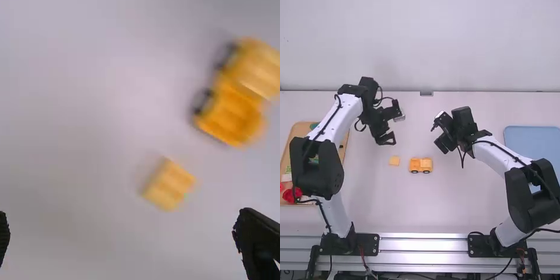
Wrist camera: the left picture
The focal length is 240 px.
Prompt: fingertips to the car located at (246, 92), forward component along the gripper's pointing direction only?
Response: Approximately 14 centimetres.

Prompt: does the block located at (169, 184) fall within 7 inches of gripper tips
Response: yes

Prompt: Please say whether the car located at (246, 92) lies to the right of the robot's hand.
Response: yes

